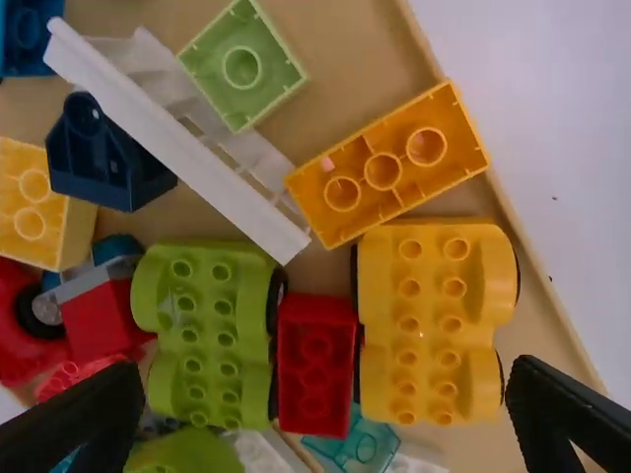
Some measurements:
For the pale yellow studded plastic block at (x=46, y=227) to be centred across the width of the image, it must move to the right.
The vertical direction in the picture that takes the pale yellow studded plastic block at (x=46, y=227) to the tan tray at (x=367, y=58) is up.
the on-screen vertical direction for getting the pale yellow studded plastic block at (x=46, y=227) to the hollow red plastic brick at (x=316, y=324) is down
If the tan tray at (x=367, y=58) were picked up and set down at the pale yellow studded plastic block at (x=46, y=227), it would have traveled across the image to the left.
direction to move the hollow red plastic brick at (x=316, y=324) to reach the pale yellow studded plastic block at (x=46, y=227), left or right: left
